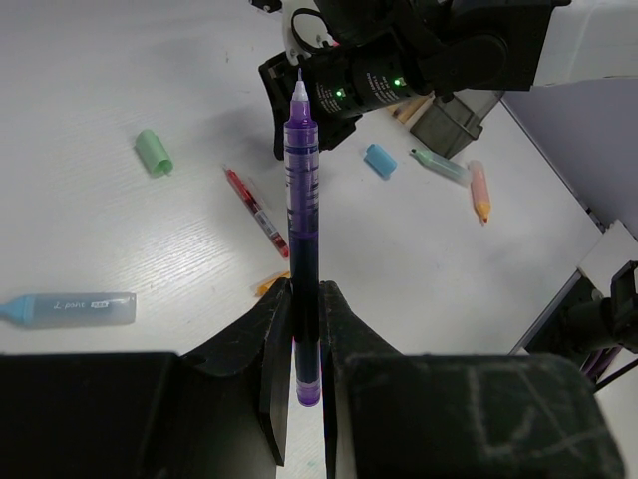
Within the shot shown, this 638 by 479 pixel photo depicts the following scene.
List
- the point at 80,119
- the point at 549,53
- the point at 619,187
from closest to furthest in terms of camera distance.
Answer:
the point at 549,53 < the point at 80,119 < the point at 619,187

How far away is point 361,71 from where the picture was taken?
12.26 inches

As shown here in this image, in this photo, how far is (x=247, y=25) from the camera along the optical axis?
0.52 meters

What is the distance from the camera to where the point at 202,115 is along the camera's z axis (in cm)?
43.6

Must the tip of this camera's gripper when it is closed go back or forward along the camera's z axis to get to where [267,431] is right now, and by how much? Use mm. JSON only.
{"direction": "back", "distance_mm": 69}

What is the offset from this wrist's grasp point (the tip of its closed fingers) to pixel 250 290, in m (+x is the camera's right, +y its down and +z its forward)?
(-0.064, 0.028, 0.232)

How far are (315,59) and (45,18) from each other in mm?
298

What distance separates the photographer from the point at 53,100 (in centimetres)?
37.4

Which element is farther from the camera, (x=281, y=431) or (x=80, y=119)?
(x=80, y=119)

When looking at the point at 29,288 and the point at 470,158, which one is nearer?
the point at 29,288

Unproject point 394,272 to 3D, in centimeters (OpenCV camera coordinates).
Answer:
(8.5, 3.3, 46.0)

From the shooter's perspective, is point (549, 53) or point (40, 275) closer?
point (549, 53)

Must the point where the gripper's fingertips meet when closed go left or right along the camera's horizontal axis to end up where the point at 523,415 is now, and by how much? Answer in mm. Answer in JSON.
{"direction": "right", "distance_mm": 22}

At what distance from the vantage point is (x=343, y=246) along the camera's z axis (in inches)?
17.52

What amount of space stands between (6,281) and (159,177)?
0.505 feet

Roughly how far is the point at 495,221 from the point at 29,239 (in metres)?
0.56

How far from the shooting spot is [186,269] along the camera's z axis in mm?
364

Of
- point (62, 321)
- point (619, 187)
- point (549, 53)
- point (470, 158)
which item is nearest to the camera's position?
point (549, 53)

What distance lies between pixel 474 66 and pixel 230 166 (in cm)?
26.5

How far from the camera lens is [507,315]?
19.99 inches

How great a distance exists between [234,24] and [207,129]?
0.590ft

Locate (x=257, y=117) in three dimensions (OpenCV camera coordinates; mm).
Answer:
(-77, -153, 467)

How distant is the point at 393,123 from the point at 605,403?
0.48 metres

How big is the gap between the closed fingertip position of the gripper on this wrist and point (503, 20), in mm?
217

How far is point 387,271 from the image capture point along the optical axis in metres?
0.46

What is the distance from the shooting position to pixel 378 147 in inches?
19.81

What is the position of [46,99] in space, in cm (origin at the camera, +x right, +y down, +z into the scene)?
(-26.5, -14.0, 37.1)
